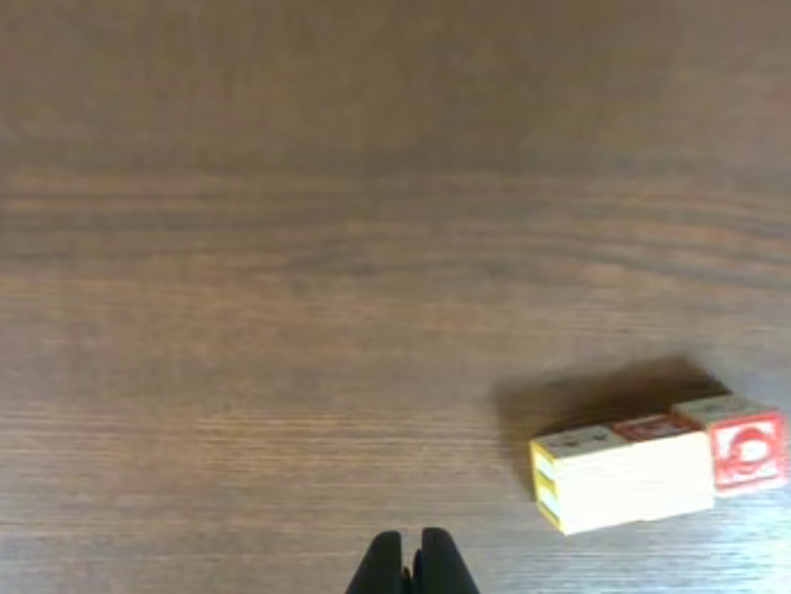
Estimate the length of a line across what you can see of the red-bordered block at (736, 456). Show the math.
Physical size ~ 3.7 cm
Edge pixels: (725, 397), (744, 492)
Size in pixels = sqrt((744 - 725)**2 + (492 - 397)**2) = 97 px
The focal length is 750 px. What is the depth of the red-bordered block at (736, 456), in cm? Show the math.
Distance from the camera = focal length * physical size / size in pixels = 750 * 3.7 / 97 = 28.6 cm
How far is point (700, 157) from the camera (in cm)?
30.1
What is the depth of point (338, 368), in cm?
28.4
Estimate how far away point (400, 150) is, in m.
0.28
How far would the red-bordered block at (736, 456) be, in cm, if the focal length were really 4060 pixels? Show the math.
Distance from the camera = focal length * physical size / size in pixels = 4060 * 3.7 / 97 = 154.9 cm
